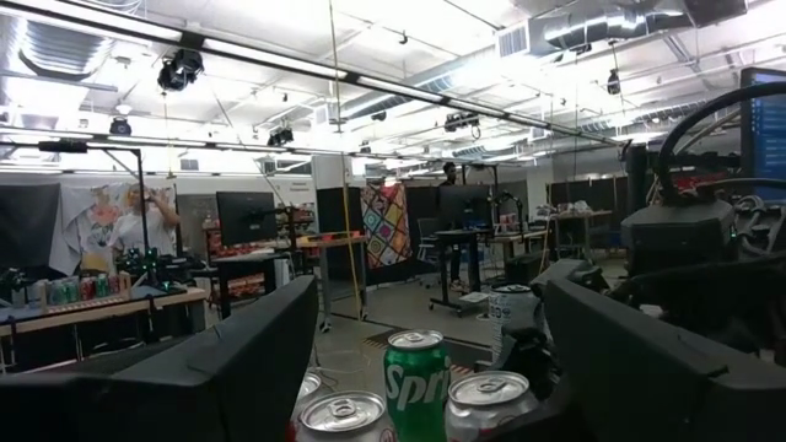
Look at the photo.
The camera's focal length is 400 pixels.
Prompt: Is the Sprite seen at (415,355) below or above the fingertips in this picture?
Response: Below

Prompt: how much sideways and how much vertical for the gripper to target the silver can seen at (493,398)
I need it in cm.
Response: Right by 5.1 cm, then down by 13.5 cm

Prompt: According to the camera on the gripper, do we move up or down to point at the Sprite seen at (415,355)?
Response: Down

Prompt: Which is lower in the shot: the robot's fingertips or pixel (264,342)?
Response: Pixel (264,342)

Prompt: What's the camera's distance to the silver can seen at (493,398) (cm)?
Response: Around 25.2 cm

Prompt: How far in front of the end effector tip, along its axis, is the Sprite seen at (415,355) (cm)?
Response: Around 20.6 cm

